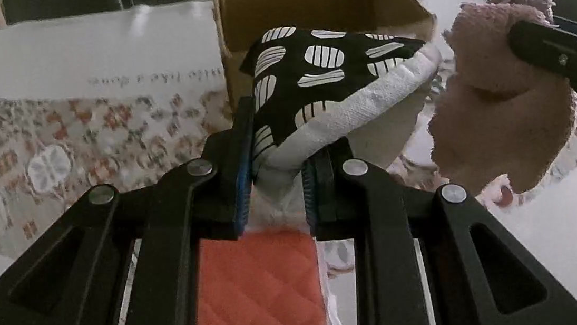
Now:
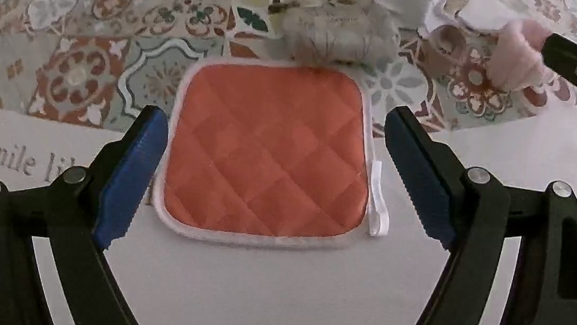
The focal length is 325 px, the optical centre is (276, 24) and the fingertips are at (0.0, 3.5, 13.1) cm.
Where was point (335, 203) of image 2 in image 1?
out of view
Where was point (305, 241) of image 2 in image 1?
out of view
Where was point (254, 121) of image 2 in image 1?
[234, 275]
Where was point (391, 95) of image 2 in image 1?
[343, 243]
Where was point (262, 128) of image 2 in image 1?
[240, 279]
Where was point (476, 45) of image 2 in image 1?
[418, 179]
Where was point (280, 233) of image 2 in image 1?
out of view
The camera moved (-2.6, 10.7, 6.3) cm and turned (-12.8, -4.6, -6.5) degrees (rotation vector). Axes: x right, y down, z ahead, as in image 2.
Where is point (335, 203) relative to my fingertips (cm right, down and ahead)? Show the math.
In image 1: out of view, so can't triangulate
Depth ≈ 18.5 cm
Right of the camera ≈ 3.8 cm
Down from the camera ≈ 11.6 cm
From the fingertips = (right, down, depth) − fingertips = (3.8, 11.6, 18.5) − (0.0, 3.5, 13.1) = (3.8, 8.1, 5.4) cm
Is that point where the fingertips would close? no
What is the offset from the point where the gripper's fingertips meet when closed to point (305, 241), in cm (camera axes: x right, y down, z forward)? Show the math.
In image 1: out of view, so can't triangulate
Depth ≈ 16.8 cm
Right of the camera ≈ 1.8 cm
Down from the camera ≈ 13.4 cm
From the fingertips = (right, down, depth) − fingertips = (1.8, 13.4, 16.8) − (0.0, 3.5, 13.1) = (1.8, 9.9, 3.7) cm
Is that point where the fingertips would close? no
